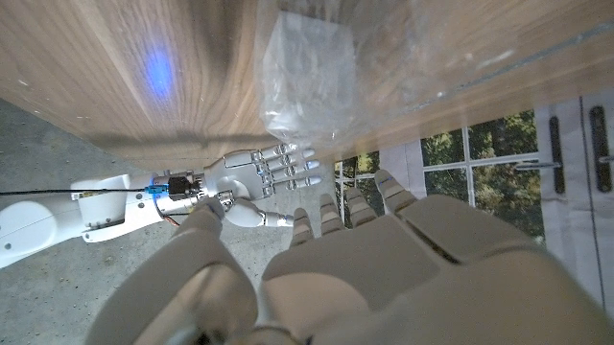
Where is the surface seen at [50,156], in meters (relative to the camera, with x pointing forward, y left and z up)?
(0.637, 0.749, 0.057)

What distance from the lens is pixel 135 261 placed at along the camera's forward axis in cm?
69.8

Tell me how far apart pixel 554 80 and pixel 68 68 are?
1.694 ft

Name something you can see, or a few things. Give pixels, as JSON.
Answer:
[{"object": "small block", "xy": [307, 72]}]

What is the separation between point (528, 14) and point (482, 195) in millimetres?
429

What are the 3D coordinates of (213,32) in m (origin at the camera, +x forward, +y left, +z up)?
(0.141, 0.058, 0.088)

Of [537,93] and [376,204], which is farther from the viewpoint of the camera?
[376,204]

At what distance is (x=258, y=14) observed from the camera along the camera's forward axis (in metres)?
0.131

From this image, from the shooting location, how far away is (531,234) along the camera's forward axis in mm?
407

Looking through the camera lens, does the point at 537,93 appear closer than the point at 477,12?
No

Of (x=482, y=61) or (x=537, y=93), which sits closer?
(x=482, y=61)

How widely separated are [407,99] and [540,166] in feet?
1.054

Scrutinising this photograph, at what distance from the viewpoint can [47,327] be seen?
60.9cm

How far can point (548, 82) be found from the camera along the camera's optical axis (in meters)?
0.282

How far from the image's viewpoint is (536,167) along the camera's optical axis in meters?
0.397

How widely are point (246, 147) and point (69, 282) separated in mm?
668

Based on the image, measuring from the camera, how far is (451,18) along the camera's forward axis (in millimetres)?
149

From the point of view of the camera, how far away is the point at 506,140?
1.429 feet
